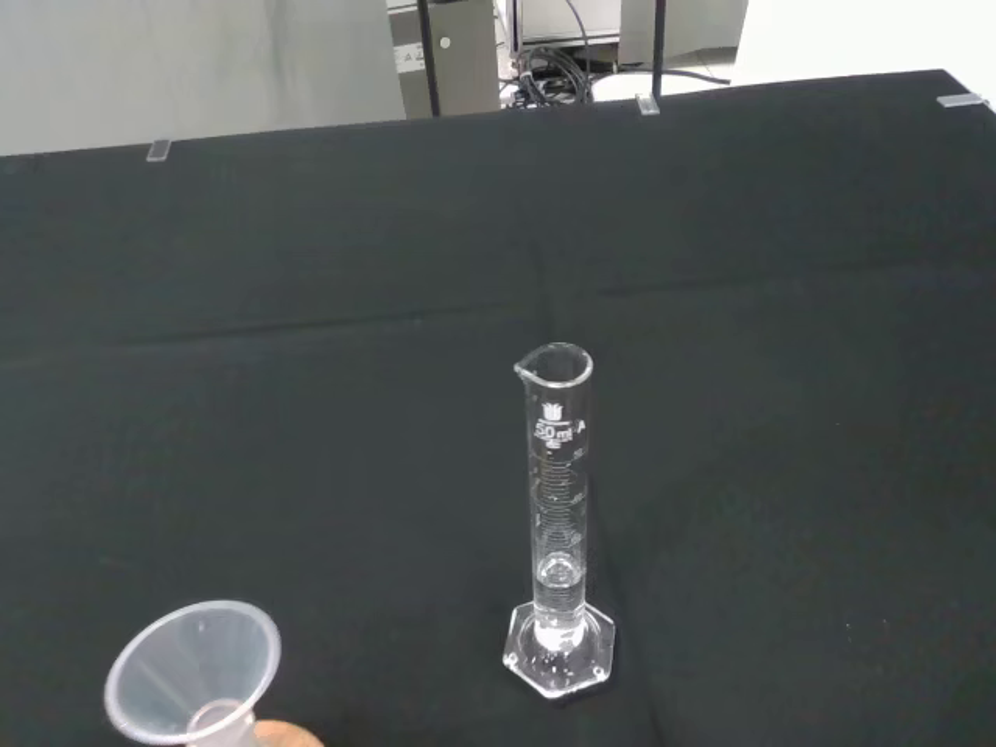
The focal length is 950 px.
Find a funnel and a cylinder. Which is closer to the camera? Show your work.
Funnel: at (195, 674), depth ≈ 38.0 cm
Cylinder: at (559, 531), depth ≈ 43.7 cm
Comparison: 38.0 < 43.7
Closer to the camera: funnel
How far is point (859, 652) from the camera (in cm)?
49.9
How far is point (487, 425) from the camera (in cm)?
64.0
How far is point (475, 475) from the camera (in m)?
0.606
